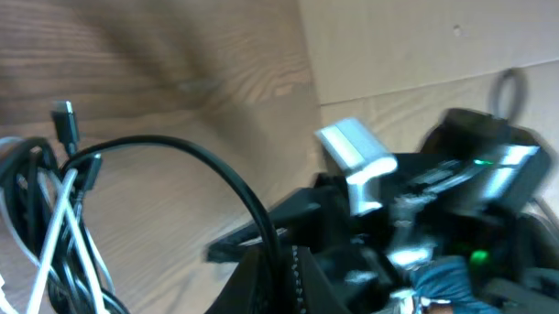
Query: I need to know: is the point at column 463, row 297 over 14cm from the camera?
(A) Yes
(B) No
Result: (A)
Query: how far away is the point at column 289, row 80 from the camera in this shot
(A) 69.8cm
(B) 38.5cm
(C) 21.2cm
Result: (A)
Query: How far into the scene is the point at column 413, row 52, counting from the camera?
(A) 183.0cm
(B) 73.2cm
(C) 115.7cm
Result: (B)
Query: From the camera, how far is the point at column 463, row 126?
(A) 19.6cm
(B) 10.8cm
Result: (A)
Query: In this image, which is closer: the point at column 178, row 109 or the point at column 211, row 74?
(A) the point at column 178, row 109
(B) the point at column 211, row 74
Result: (A)
Query: Where along the depth axis is the point at column 64, row 31, counting from the camera?
(A) 26.2cm
(B) 56.8cm
Result: (A)
